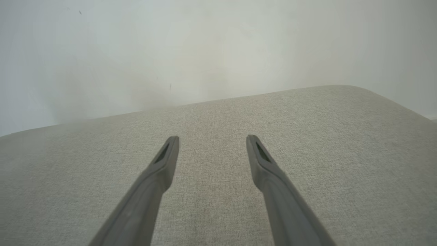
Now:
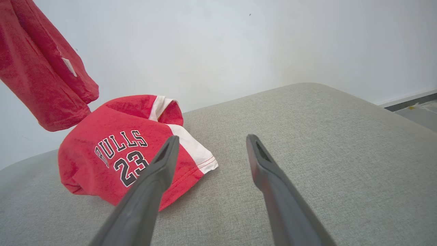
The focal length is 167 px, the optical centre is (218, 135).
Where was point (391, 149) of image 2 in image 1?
out of view
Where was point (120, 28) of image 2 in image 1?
out of view
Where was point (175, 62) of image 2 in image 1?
[194, 40]
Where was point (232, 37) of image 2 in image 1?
[266, 18]
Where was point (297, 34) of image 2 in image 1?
[344, 25]
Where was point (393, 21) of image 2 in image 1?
out of view
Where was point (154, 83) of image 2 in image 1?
[166, 63]
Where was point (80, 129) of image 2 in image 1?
moved
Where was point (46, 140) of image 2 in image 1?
[43, 114]
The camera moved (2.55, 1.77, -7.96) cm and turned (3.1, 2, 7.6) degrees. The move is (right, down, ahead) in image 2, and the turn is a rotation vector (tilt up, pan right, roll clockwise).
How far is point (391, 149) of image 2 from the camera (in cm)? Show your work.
In image 1: out of view, so can't triangulate
Depth ≈ 20.5 cm
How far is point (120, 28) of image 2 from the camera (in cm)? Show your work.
In image 1: out of view, so can't triangulate
Depth ≈ 50.6 cm
